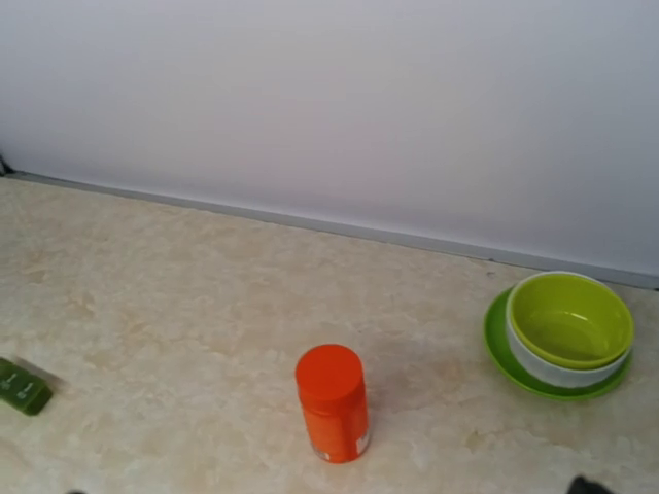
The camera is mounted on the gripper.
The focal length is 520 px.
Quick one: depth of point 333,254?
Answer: 64.4 cm
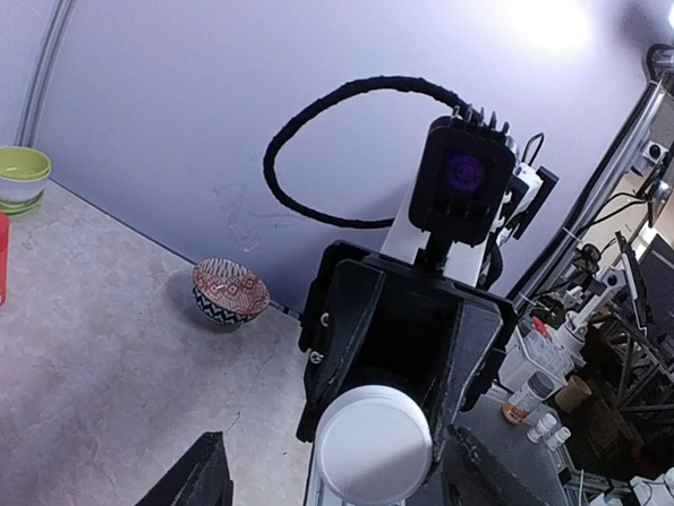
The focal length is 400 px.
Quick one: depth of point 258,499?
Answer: 34.7 cm
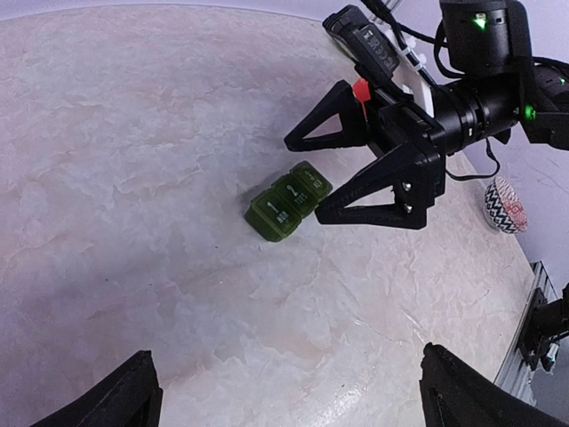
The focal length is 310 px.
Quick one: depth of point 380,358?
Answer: 26.2 cm
